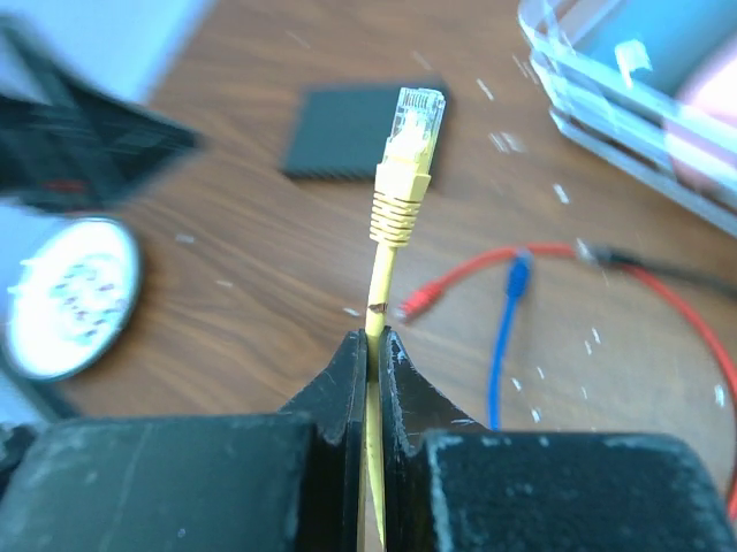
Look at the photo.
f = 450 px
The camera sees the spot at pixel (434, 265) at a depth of 0.393 metres.
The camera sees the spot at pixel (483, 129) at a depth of 0.419 metres.
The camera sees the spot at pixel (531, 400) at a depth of 0.332 metres.
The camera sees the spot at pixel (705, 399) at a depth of 0.295 metres.
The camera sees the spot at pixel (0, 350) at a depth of 0.572 metres.
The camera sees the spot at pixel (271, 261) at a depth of 0.457 metres.
